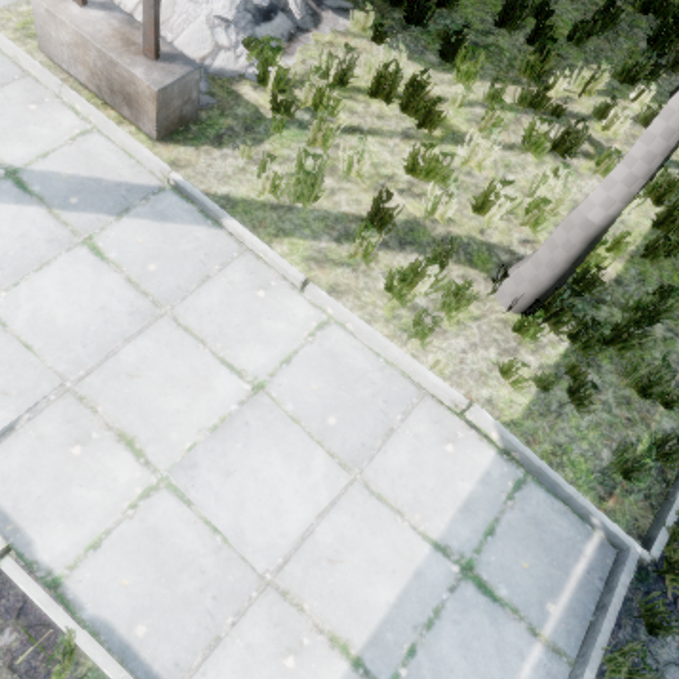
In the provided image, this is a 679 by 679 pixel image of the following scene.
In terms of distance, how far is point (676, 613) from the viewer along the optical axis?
4743 mm

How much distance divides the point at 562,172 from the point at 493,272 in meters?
1.34

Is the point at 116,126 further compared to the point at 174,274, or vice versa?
the point at 116,126

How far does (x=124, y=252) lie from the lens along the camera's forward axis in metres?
5.06

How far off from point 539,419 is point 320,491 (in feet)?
6.68

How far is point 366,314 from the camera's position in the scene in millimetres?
5396

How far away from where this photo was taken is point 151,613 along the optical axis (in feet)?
12.2

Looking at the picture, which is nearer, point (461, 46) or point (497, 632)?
point (497, 632)

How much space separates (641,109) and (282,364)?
19.6 feet

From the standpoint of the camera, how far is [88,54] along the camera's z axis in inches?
220

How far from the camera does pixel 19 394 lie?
13.6 feet

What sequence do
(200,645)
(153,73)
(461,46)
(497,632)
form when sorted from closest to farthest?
(200,645), (497,632), (153,73), (461,46)

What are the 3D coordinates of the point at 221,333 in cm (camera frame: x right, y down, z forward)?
(-99, -4, 490)

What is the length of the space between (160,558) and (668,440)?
409 centimetres

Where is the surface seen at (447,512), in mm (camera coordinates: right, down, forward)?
(773, 1290, 4646)

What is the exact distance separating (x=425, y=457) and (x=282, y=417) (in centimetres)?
115

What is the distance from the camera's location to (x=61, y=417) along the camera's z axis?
4.18m

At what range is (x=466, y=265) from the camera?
603 cm

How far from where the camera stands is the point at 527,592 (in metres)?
4.50

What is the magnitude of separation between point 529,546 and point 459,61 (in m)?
5.55

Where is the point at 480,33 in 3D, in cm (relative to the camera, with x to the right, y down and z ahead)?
(177, -399, 828)

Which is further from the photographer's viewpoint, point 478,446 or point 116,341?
point 478,446

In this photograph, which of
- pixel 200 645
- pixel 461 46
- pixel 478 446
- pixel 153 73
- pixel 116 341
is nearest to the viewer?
pixel 200 645
